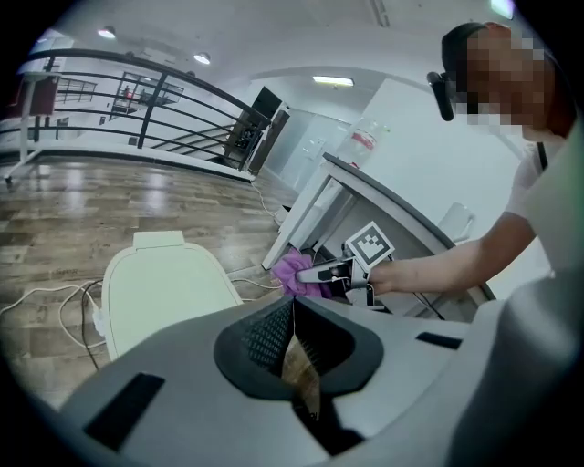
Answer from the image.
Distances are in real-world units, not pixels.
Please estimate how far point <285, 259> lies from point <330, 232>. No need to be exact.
about 110 cm

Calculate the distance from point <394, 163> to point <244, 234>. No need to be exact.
about 132 cm

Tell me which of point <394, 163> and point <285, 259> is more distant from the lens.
point <394, 163>

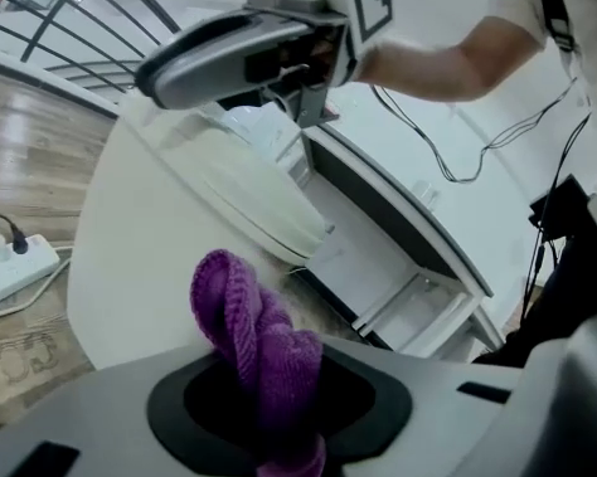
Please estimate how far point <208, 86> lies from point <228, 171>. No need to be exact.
about 5 cm

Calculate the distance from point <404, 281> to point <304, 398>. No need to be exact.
about 162 cm

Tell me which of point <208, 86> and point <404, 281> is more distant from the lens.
point <404, 281>

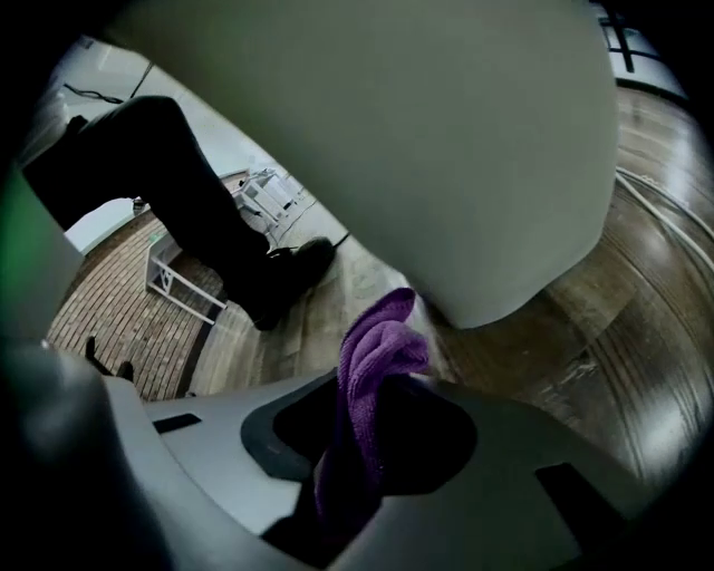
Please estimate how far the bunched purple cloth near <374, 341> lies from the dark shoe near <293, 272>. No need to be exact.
about 31 cm

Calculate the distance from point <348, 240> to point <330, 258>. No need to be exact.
about 6 cm

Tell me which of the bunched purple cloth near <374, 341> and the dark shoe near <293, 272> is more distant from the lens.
the dark shoe

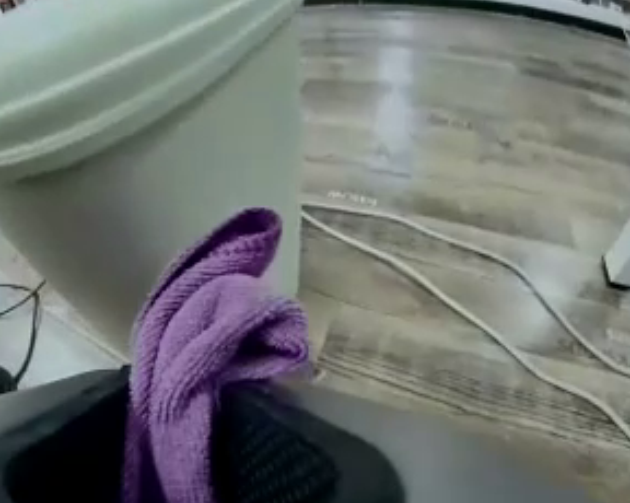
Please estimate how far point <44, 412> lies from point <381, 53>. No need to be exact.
about 124 cm

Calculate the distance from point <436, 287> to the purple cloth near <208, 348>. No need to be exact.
about 45 cm

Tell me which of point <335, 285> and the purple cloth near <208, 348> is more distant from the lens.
point <335, 285>

